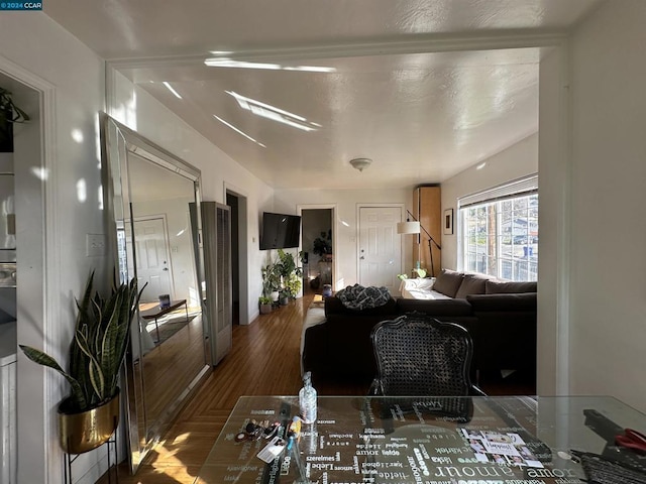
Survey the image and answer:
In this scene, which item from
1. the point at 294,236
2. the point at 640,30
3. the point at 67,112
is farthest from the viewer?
the point at 294,236

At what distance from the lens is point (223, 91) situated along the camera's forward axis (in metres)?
1.95

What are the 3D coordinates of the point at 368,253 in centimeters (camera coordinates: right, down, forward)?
(104, 26, 609)

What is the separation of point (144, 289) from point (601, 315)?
8.44 ft

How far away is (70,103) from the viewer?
1369 millimetres

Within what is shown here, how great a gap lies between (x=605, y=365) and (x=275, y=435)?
5.00ft

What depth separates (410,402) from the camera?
1.22m

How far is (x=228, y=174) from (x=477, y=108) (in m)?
2.85

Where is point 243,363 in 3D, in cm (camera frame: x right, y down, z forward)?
(-85, 131, 289)

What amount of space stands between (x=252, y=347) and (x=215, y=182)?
2045 mm

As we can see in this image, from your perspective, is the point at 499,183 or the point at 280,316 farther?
the point at 280,316

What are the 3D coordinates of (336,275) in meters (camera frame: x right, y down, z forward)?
(0.31, 0.76, 6.08)

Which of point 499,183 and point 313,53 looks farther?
point 499,183

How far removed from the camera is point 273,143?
3.08 meters

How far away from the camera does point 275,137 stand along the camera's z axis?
2.89 metres

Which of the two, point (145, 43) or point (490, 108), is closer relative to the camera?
point (145, 43)

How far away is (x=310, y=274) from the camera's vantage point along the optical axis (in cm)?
780

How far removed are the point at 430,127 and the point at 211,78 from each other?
2.06 meters

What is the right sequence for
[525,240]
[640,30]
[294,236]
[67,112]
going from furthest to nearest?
[294,236] → [525,240] → [67,112] → [640,30]

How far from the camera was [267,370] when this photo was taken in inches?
107

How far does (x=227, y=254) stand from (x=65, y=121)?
2104mm

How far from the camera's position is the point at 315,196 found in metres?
6.05

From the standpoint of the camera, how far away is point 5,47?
1.09m
